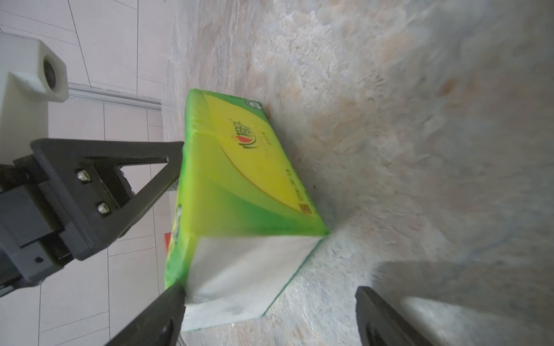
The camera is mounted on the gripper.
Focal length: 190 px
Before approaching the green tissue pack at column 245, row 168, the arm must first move 0.01 m to the left and 0.05 m up.
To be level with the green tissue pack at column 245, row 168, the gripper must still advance 0.03 m.
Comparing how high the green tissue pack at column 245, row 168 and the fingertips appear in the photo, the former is higher.
